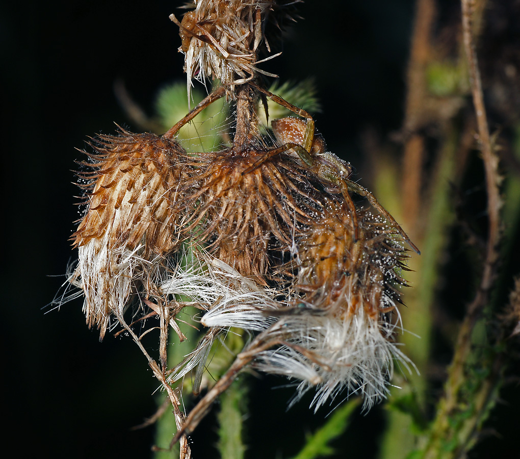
(1) The spot at pixel 493,195 is further than the spot at pixel 372,278 by how much in cm? No need to be exact.
Solution: The spot at pixel 493,195 sits 2 centimeters further back.
(2) What distance separates the dried thistle seed head seen at 330,309 from the camera in cm? No need to be exact.
Solution: 7 centimeters, roughly.
(3) How far is the spot at pixel 186,214 located from the dried thistle seed head seen at 330,309 in cm? No need to be exact.
Solution: 2 centimeters or so.
(4) Find the depth of the spot at pixel 186,214. I need it in cm. No need to be exact.
Solution: About 8 centimeters from the camera.
(5) Camera distance of the spot at pixel 234,42 in cm? No need to be exact.
Solution: Approximately 8 centimeters.
(6) Tell me how far it is between the spot at pixel 493,195 and the spot at pixel 372,278. I need it in cm. No need to be exact.
Solution: Roughly 3 centimeters in a straight line.
